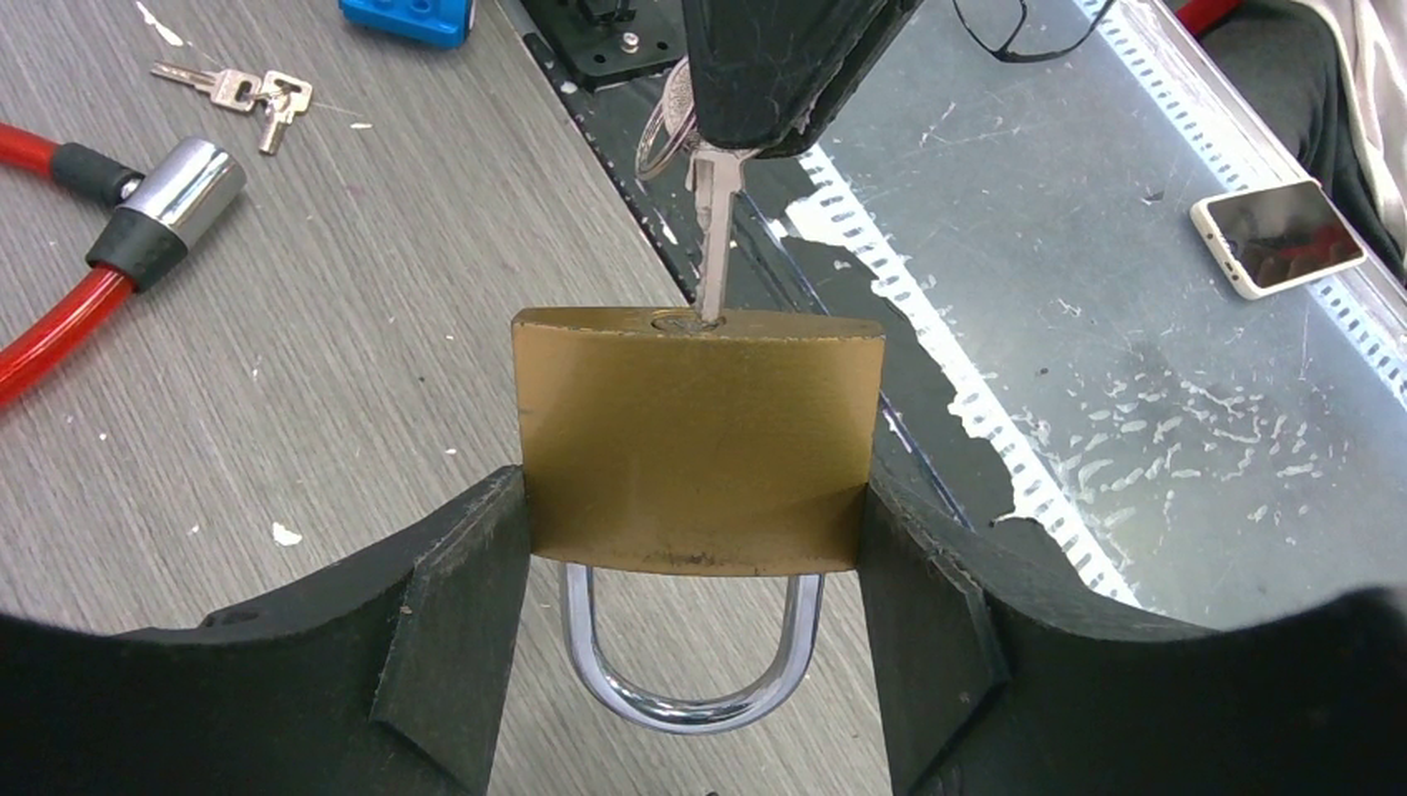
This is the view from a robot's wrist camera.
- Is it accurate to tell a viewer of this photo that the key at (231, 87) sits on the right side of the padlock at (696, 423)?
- No.
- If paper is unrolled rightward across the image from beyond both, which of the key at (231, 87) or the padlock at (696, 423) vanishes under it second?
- The padlock.
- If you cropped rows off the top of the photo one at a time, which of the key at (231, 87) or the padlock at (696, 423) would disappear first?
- The key.
